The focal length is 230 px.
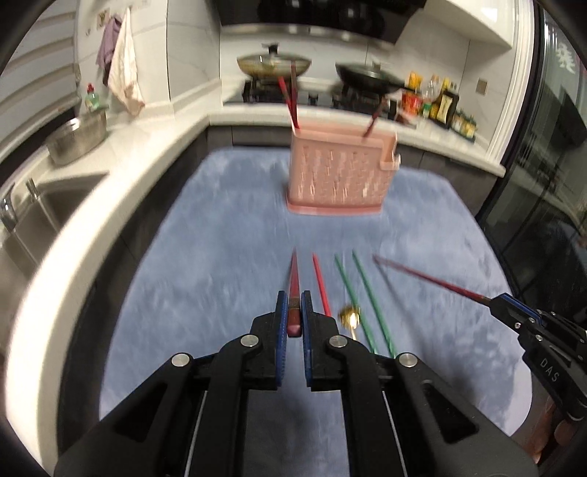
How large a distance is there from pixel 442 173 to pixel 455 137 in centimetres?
29.1

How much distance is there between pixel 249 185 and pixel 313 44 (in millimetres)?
1018

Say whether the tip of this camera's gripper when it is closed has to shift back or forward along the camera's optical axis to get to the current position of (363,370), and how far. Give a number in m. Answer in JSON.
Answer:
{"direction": "back", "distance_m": 0.073}

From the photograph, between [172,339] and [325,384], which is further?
[172,339]

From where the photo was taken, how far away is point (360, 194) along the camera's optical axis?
15.04 inches

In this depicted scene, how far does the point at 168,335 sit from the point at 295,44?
130.8 centimetres

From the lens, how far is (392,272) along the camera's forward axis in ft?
1.069

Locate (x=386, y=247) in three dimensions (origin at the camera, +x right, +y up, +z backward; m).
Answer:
(0.155, -0.016, -0.358)

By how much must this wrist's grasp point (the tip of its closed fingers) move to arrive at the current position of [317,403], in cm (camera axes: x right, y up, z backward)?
(2.6, -14.5, -6.7)

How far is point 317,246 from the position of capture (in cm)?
34.9

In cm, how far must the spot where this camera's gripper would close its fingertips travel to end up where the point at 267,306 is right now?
15.7

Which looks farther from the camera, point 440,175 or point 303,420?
point 440,175

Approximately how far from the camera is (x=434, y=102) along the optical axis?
2.896 feet

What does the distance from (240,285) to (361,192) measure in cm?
25.4

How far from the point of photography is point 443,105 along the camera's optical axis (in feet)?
2.657

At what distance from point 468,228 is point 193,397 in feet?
1.918

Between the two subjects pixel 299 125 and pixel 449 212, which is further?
pixel 449 212

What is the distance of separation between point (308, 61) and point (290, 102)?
683 millimetres

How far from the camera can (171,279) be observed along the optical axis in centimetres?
28.6

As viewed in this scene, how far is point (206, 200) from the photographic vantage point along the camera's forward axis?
15.86 inches

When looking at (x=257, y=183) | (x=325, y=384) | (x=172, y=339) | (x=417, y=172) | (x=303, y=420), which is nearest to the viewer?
(x=325, y=384)

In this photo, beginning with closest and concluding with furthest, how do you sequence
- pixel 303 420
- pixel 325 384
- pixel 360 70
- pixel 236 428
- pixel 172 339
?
pixel 236 428 → pixel 325 384 → pixel 303 420 → pixel 172 339 → pixel 360 70

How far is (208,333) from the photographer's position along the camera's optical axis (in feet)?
0.795

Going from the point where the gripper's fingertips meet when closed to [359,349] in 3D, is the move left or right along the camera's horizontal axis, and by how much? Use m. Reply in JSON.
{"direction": "right", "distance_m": 0.022}

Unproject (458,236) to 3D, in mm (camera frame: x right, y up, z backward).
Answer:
(359, 4, -397)

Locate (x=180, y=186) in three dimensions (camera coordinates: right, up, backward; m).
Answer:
(-0.308, 0.140, -0.547)

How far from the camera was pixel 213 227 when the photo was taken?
0.359 metres
